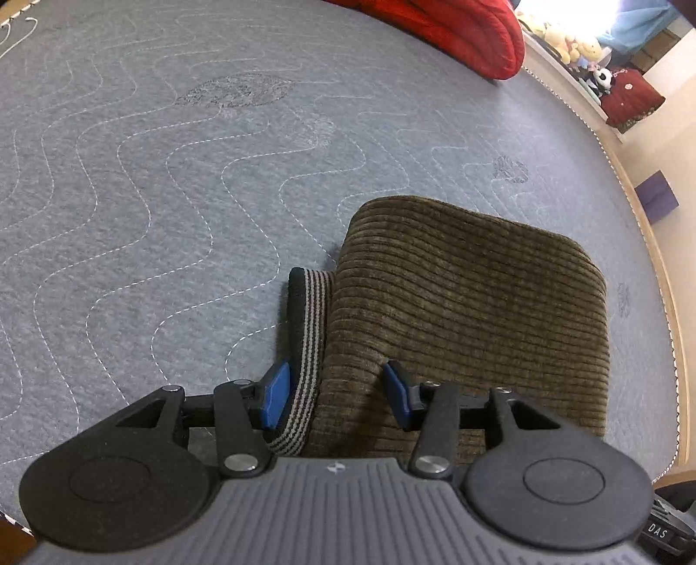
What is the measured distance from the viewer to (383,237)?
0.185 meters

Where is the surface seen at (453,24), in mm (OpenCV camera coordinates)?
(252, -602, 521)

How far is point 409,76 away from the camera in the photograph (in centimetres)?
45.9

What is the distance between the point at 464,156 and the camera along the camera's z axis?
0.414 m

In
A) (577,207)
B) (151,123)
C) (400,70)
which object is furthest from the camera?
(577,207)

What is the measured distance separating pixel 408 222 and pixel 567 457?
15.7cm

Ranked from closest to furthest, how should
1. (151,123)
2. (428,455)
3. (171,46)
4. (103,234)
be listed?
(428,455) < (103,234) < (151,123) < (171,46)

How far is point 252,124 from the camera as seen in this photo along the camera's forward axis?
0.959ft

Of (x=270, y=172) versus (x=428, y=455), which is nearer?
(x=428, y=455)

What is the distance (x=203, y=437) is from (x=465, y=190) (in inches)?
15.18

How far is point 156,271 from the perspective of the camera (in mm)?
212

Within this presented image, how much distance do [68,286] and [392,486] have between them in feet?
0.823

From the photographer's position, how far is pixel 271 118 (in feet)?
0.997

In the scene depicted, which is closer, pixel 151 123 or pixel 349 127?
pixel 151 123

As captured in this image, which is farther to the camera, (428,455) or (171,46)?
(171,46)

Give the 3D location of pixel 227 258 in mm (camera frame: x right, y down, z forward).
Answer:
(-88, -24, 238)

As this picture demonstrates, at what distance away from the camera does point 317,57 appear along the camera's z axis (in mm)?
382

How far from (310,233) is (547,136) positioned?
757mm

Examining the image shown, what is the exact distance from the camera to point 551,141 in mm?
645

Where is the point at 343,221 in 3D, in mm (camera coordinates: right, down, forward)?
(1, -61, 291)

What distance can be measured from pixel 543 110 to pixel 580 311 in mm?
893

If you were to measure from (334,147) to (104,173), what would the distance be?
231 mm

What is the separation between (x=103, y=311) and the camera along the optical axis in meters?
0.187
